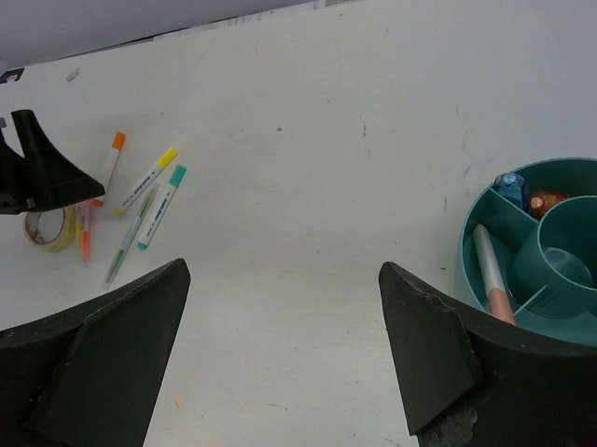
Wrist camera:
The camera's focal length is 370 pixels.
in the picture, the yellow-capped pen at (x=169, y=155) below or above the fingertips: Above.
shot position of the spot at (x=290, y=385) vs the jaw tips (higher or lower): Lower.
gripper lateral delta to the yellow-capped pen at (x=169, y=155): 17.7 centimetres to the left.
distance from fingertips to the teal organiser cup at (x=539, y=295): 20.0 centimetres.
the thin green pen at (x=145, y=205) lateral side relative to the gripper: Left.
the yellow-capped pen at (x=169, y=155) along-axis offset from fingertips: 31.9 centimetres.
